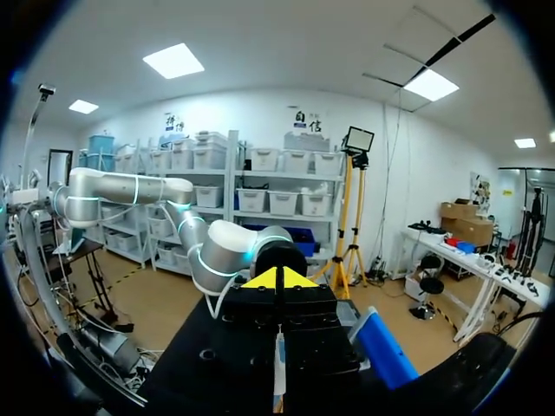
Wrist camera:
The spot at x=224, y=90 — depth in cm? 224 cm
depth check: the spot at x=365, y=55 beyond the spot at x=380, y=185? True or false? False
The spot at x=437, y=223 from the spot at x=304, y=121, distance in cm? 284 cm
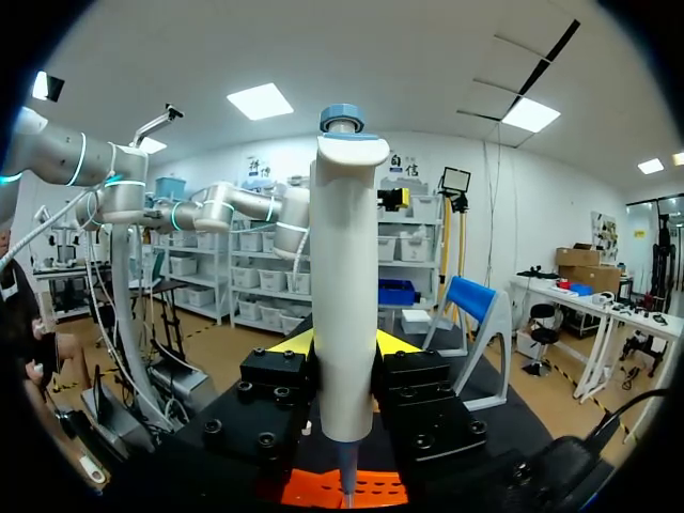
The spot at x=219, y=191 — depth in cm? 70 cm
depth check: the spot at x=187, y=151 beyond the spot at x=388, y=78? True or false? True
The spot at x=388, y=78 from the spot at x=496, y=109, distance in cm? 126 cm
